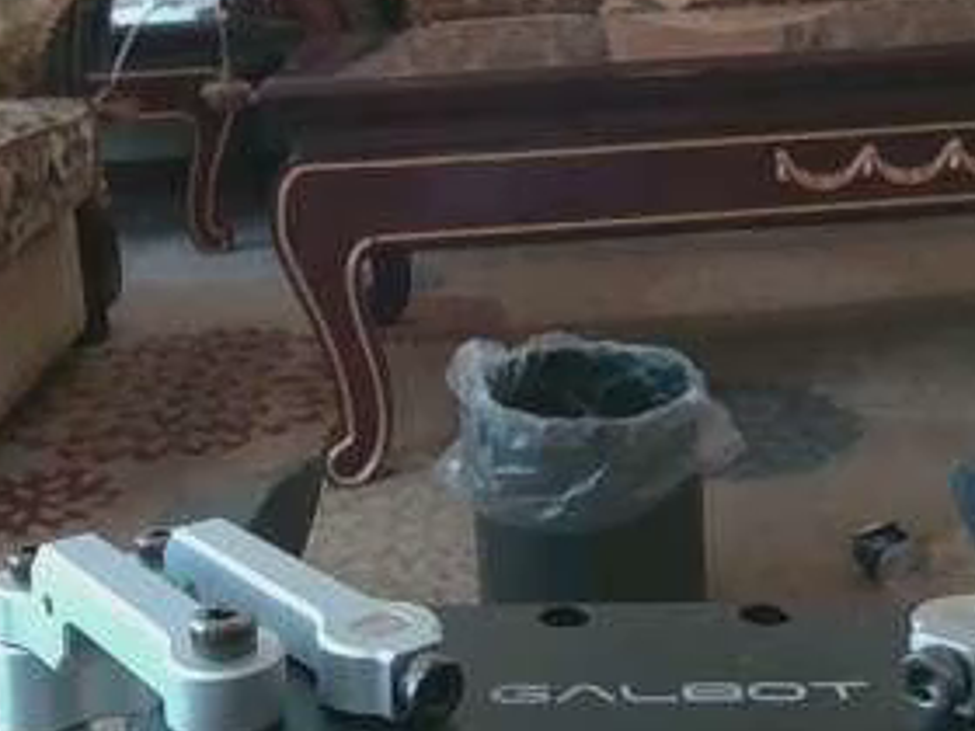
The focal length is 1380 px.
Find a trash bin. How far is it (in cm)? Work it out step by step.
Pixel: (593, 440)
Edge pixels: (443, 468), (715, 468)
Apparent span = 715 - 443 = 272 px
Actual span ≈ 24.2 cm
Depth = focal length · actual span / apparent span = 1380 · 24.2 / 272 = 122.8 cm
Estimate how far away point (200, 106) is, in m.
2.902
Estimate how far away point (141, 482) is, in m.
1.761
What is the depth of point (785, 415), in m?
1.881
